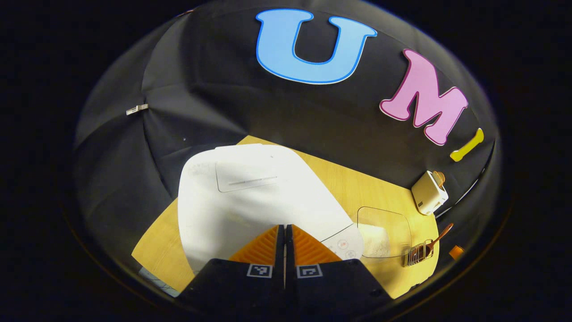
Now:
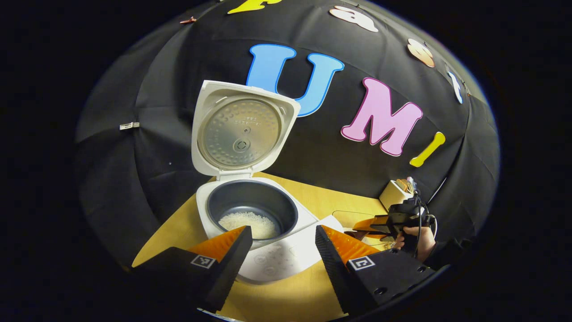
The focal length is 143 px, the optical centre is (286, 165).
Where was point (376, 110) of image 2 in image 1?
[422, 87]
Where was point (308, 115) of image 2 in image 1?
[338, 81]
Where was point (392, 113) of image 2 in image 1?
[440, 94]
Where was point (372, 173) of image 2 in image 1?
[408, 160]
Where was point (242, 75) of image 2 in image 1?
[251, 43]
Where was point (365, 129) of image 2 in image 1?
[409, 106]
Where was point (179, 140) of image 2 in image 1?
[192, 115]
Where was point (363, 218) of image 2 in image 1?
[389, 211]
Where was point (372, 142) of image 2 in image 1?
[416, 124]
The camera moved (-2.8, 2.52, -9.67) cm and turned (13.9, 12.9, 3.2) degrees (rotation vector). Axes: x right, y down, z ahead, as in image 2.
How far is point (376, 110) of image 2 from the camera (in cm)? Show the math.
In image 1: (422, 87)
Lens distortion: too large to triangulate
Depth by eye ~ 44.1 cm
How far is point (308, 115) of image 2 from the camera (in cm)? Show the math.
In image 1: (338, 81)
Lens distortion: too large to triangulate
Depth by eye ~ 49.7 cm
